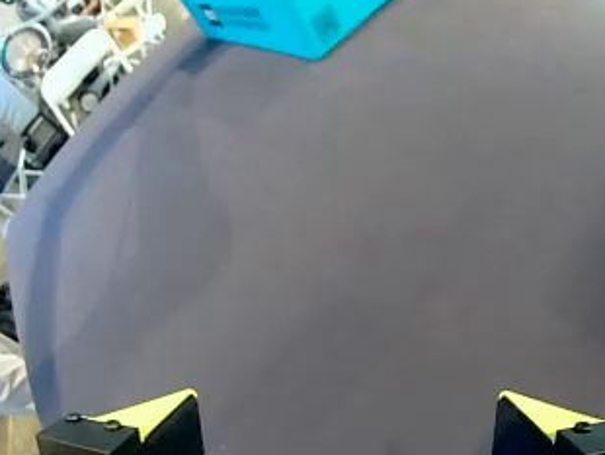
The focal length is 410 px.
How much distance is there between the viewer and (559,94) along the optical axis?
1.121ft

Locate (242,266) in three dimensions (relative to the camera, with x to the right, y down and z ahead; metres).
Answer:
(-0.060, 0.039, 0.409)

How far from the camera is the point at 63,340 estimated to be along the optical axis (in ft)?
1.645

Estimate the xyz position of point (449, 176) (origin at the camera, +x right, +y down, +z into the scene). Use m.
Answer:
(0.132, -0.047, 0.353)

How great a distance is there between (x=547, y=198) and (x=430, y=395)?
0.618 feet

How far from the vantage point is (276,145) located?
482 millimetres

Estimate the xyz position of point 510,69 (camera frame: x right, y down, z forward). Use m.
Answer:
(0.223, -0.178, 0.386)

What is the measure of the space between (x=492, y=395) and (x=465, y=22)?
0.449 m

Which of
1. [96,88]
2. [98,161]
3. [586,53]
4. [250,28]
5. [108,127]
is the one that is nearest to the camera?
[586,53]

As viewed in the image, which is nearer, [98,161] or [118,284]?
[118,284]

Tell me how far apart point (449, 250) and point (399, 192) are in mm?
79

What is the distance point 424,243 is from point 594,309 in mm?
150

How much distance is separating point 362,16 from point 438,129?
268 millimetres

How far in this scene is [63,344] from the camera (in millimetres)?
497

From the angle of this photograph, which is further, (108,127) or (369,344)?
(108,127)

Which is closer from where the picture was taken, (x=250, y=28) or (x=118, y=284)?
(x=118, y=284)

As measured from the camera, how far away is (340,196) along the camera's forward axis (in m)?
0.397

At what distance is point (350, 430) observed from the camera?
280 millimetres

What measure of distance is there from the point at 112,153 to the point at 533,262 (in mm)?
701

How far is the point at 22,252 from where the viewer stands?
0.721 metres

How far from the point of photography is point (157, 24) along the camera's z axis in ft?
7.665

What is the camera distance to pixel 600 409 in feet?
0.664

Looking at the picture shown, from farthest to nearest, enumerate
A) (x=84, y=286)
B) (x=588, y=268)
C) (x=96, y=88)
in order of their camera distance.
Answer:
1. (x=96, y=88)
2. (x=84, y=286)
3. (x=588, y=268)
